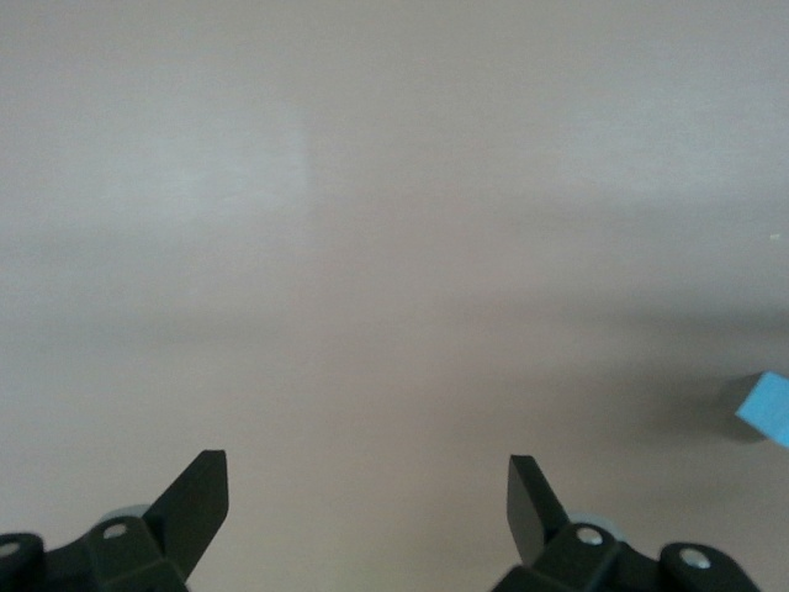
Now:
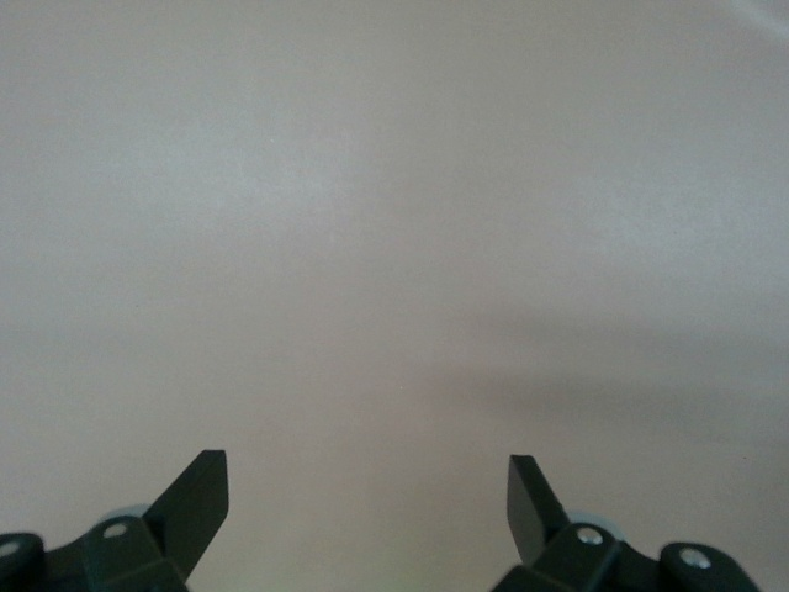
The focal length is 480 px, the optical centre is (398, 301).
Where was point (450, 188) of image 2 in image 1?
[306, 218]
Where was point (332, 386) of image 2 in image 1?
[224, 447]
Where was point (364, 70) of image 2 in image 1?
[183, 98]
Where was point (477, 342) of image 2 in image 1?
[368, 383]
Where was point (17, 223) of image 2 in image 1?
out of view
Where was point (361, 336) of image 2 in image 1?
[243, 392]
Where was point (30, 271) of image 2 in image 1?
out of view
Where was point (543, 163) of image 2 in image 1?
[407, 172]
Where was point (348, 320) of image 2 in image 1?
[225, 377]
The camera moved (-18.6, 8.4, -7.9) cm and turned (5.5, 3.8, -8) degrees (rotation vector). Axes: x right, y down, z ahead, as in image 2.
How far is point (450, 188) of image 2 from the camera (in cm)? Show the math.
Match in image 1: (306, 218)
Lens distortion: small
Without the rotation = (306, 218) rotated by (-5.5, -3.8, 8) degrees = (283, 250)
Parallax in x = 283 − 450 = -167 px
Pixels from centre = 283 − 398 = -115 px
Depth = (focal length × move right − pixels from centre × move ahead) / parallax = (480 × (-18.6) − (-115) × (-7.9)) / (-167) = (-8928 − 908.5) / (-167) = -9836.5 / (-167) = 58.9 cm
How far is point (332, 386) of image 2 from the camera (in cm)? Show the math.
Match in image 1: (224, 447)
Lens distortion: small
Without the rotation = (224, 447) rotated by (-5.5, -3.8, 8) degrees = (157, 474)
Parallax in x = 157 − 332 = -175 px
Pixels from centre = 157 − 398 = -241 px
Depth = (focal length × move right − pixels from centre × move ahead) / parallax = (480 × (-18.6) − (-241) × (-7.9)) / (-175) = (-8928 − 1903.9) / (-175) = -10831.9 / (-175) = 61.9 cm
